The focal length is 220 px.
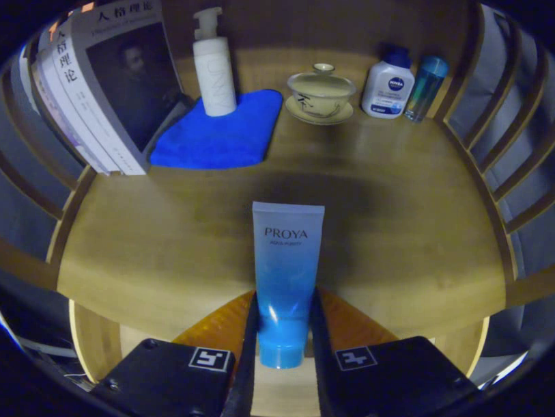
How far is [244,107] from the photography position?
25.4 cm

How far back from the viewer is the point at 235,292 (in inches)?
6.03

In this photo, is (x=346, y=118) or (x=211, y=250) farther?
(x=346, y=118)

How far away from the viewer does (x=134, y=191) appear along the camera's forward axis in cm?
21.0

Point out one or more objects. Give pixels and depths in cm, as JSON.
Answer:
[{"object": "thin blue bottle", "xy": [424, 87], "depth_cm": 20.5}, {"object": "wooden countertop", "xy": [405, 230], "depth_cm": 17.3}, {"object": "blue cloth", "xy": [216, 137], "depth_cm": 22.2}, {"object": "lidded tea cup", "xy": [321, 93], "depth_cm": 20.0}, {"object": "white pump bottle", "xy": [214, 65], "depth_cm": 19.4}, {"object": "small white bottle", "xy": [390, 85], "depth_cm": 20.8}]

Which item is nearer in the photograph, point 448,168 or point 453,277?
point 453,277

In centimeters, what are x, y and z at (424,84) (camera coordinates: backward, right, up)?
(-20.2, 20.2, 19.8)

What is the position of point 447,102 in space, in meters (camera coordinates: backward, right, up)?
(-0.222, 0.263, 0.191)

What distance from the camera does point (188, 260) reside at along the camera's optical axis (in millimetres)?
168

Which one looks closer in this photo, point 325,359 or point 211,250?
point 325,359

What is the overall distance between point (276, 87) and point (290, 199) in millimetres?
198

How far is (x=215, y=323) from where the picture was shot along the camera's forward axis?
3.70 inches

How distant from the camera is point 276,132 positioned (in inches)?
9.75

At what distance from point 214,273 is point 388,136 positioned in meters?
0.266

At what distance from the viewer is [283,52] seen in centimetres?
20.9

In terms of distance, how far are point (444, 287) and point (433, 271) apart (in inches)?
0.90

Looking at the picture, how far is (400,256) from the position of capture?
160 mm

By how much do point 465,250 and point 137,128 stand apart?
0.378m
